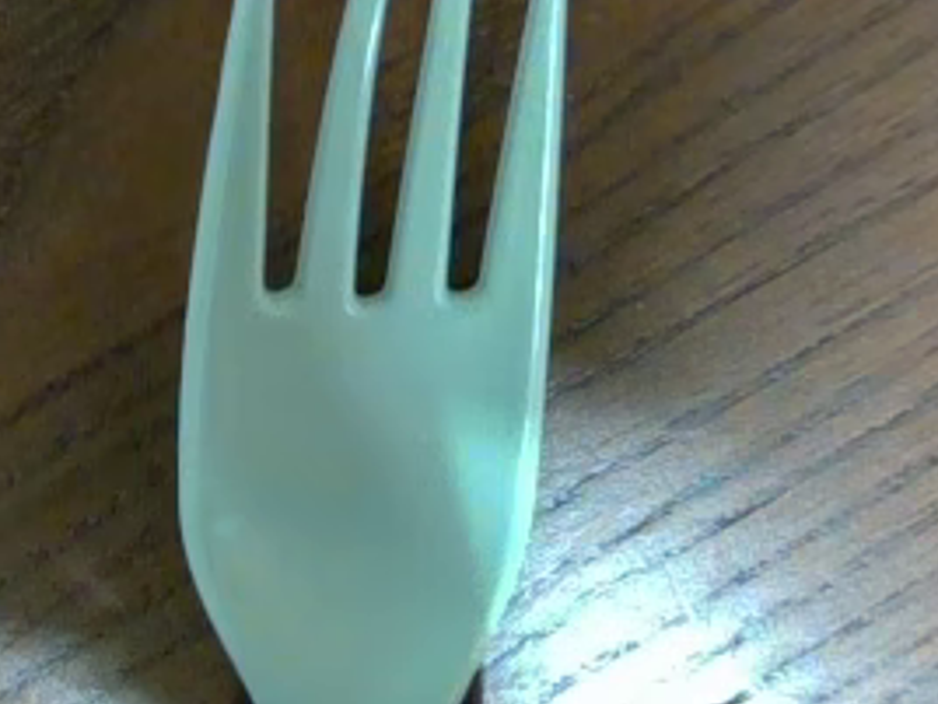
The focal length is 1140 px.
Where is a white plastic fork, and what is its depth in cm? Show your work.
Location: (362, 401)
Endpoints: (179, 461), (535, 488)
Span in pixels = √((535 - 179)² + (488 - 461)²) = 357 px
Actual span ≈ 2.6 cm
Distance from the camera = focal length · actual span / span in pixels = 1140 · 2.6 / 357 = 8.3 cm
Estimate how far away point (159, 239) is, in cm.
8.0
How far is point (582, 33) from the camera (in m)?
0.074
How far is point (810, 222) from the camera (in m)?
0.078
